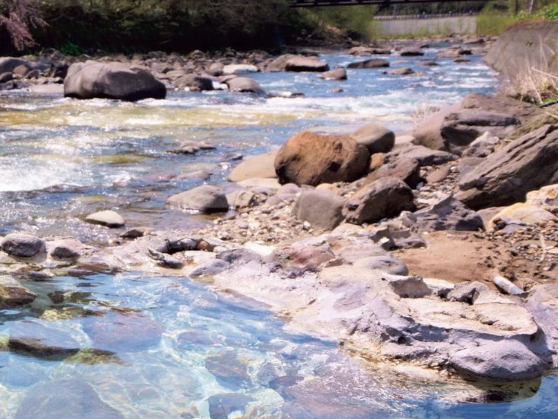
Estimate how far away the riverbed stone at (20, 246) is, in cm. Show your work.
Edge pixels: (0, 246), (46, 246)
Actual span ≈ 31.2 cm
Span in the image = 46 - 0 = 46 px
Focal length ≈ 760 px
Depth = focal length × actual span / span in the image = 760 × 31.2 / 46 = 515.5 cm
